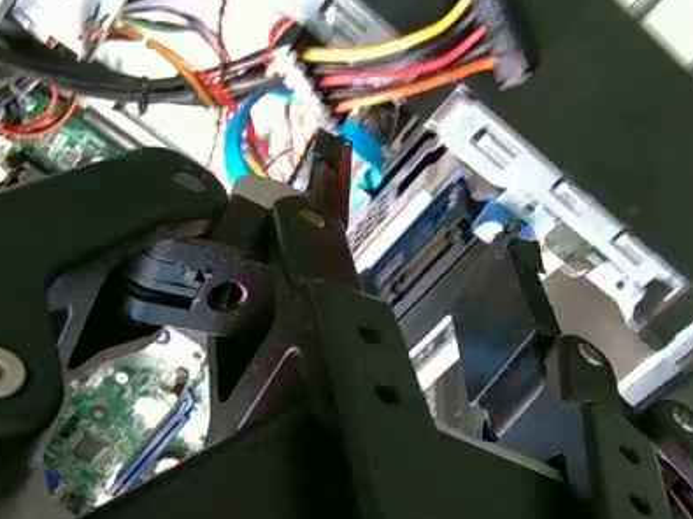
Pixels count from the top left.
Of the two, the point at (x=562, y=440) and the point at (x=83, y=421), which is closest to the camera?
the point at (x=562, y=440)
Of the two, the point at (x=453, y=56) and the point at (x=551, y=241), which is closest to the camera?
the point at (x=453, y=56)
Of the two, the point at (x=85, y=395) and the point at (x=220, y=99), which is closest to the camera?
the point at (x=220, y=99)
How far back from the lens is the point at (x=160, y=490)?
around 6.5 cm
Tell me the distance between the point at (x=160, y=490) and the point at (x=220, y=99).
around 22.3 cm
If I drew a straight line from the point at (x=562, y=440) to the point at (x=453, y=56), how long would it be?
around 8.7 cm
